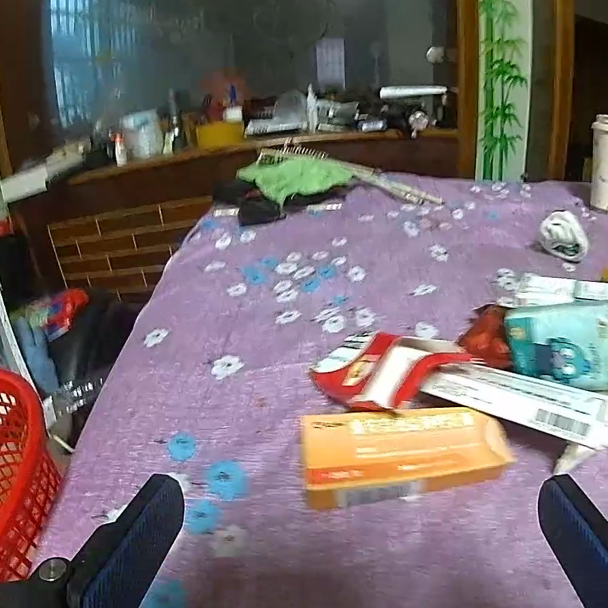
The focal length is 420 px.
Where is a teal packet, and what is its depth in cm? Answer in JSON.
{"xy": [574, 344], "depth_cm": 23.2}
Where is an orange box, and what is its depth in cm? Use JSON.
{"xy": [355, 457], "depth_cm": 20.3}
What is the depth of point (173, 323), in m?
0.345
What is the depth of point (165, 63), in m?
0.796
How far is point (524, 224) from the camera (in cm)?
56.0
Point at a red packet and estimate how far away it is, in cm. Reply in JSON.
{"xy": [374, 372], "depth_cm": 24.1}
